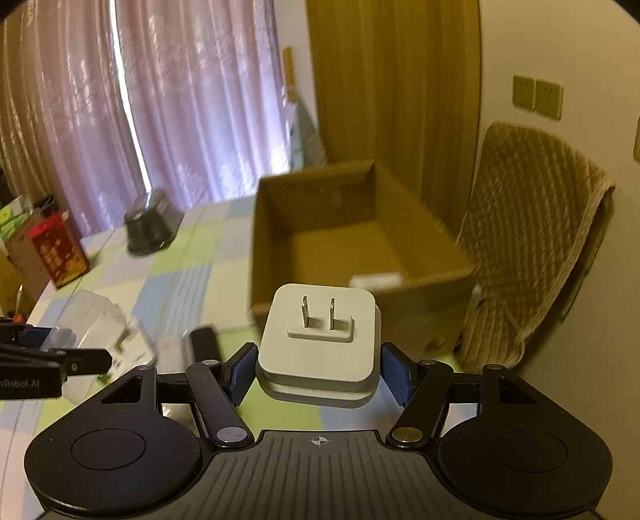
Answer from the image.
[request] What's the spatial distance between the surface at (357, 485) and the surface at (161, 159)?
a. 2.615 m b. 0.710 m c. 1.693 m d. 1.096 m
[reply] c
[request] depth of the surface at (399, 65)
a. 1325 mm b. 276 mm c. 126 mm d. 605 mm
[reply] d
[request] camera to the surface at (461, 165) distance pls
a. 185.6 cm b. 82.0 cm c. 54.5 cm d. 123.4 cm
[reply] b
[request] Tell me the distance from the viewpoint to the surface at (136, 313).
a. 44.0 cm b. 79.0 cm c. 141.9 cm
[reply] a
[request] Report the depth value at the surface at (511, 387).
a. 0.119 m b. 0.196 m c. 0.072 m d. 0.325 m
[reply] c
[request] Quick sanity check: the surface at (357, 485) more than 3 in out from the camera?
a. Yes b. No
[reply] b
